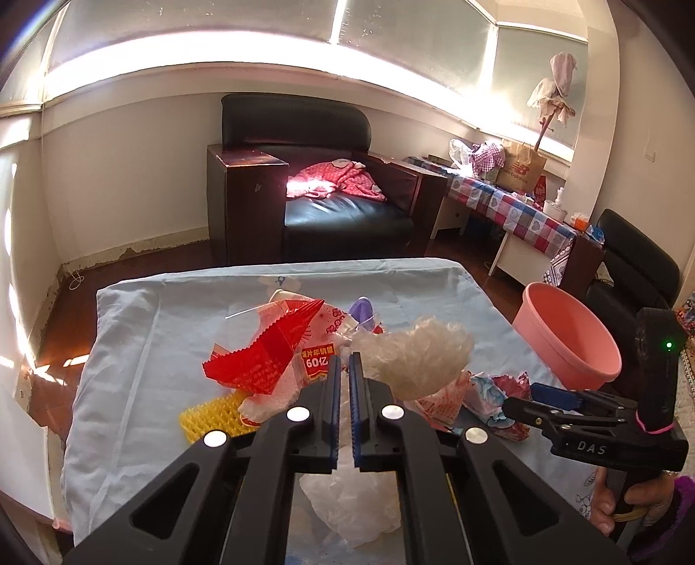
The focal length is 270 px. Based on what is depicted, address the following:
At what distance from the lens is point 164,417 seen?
16.3 centimetres

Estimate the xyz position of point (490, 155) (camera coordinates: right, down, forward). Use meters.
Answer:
(1.000, -0.962, 1.459)

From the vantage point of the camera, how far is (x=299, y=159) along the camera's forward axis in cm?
112.8

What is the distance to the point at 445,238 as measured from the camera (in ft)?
6.290

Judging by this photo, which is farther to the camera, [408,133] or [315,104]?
[408,133]

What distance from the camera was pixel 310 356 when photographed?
172 mm

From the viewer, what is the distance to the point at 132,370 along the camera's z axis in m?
0.184

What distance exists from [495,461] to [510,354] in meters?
0.290

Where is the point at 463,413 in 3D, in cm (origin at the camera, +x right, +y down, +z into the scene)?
(11.0, 11.0, 21.4)

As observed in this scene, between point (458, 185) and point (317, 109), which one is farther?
point (458, 185)

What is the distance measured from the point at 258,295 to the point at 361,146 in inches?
51.74

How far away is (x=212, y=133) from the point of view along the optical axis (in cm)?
101.6

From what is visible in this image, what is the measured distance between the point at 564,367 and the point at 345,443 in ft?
1.010

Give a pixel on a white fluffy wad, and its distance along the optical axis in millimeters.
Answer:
(416, 361), 145 millimeters

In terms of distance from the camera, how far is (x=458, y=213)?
6.146 ft

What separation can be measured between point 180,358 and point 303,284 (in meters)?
0.165

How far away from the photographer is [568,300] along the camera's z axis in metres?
0.377
